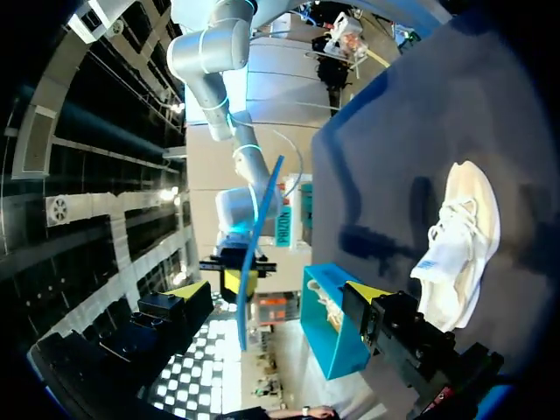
Quick one: depth of the point at (161, 123)? (in m)
around 4.62 m
At what distance from the camera does the point at (388, 287) appear? (in m)
around 0.40 m
the camera and the point at (371, 276) more than 1 m apart?
no
How big is the depth gap between the point at (291, 276) and the point at (372, 72)? (in m)
around 1.41 m
